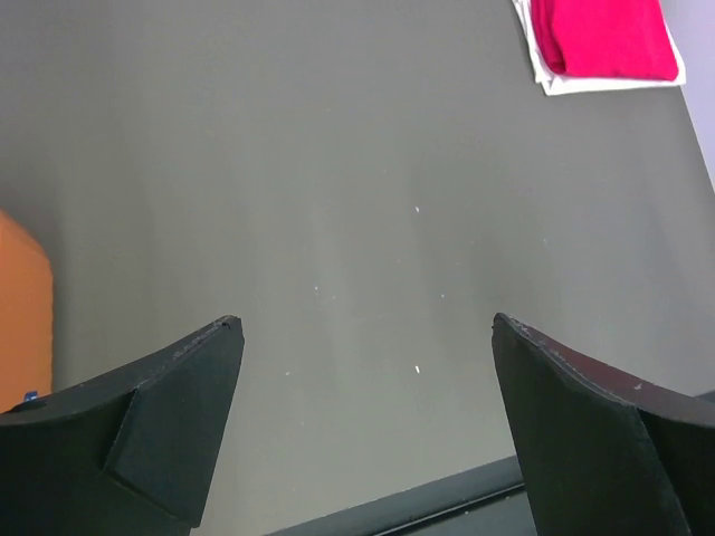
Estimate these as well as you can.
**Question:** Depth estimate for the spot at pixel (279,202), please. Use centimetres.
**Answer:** 47.7

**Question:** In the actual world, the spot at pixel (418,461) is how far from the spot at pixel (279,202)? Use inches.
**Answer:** 12.5

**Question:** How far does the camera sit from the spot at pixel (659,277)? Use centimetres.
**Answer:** 61.5

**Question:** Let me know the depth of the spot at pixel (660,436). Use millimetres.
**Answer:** 64

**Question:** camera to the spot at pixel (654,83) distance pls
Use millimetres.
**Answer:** 657

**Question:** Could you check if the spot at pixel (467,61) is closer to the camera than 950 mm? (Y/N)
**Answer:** Y

